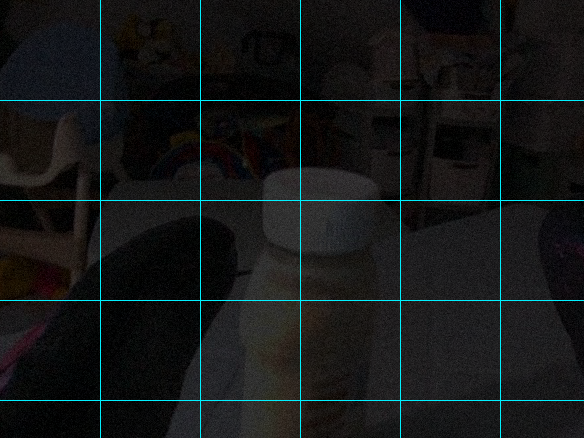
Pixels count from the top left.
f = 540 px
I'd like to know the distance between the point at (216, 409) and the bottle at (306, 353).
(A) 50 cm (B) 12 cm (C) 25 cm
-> (B) 12 cm
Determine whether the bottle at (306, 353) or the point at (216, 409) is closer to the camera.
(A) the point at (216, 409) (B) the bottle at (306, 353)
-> (B) the bottle at (306, 353)
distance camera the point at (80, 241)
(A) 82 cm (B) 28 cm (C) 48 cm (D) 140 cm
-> (D) 140 cm
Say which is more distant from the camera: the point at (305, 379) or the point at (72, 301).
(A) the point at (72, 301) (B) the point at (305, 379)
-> (B) the point at (305, 379)
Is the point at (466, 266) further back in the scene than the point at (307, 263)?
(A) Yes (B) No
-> (A) Yes
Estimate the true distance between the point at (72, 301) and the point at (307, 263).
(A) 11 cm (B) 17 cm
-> (A) 11 cm
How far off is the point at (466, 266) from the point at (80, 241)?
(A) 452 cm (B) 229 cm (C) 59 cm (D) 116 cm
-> (D) 116 cm
